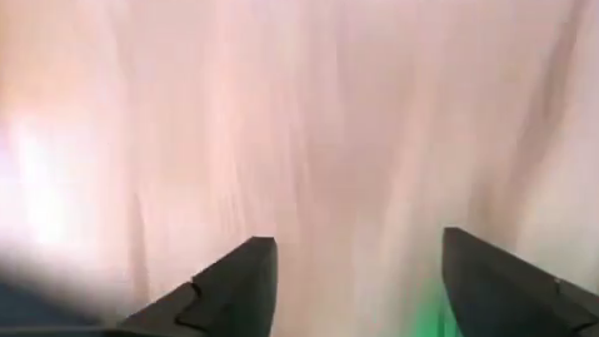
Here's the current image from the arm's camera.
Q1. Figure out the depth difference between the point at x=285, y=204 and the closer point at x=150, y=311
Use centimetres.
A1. 15.8

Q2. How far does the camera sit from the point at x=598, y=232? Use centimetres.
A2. 16.7

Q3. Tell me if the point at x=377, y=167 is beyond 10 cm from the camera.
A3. yes

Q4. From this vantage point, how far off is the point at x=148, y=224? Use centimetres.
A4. 27.8

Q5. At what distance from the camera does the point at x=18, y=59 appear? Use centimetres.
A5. 24.1

